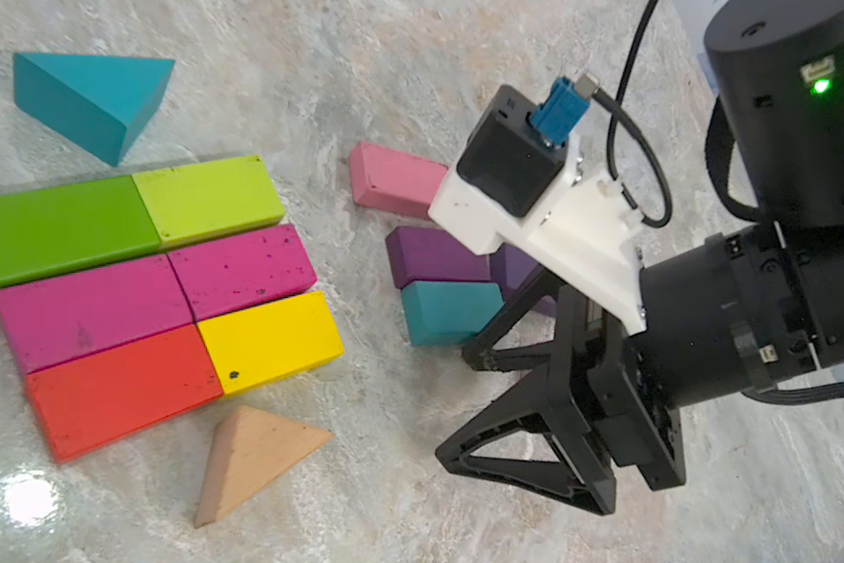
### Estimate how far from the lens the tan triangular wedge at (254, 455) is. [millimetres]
221 millimetres

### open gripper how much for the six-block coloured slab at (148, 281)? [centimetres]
2.9 centimetres

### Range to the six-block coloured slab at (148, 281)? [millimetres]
230 millimetres

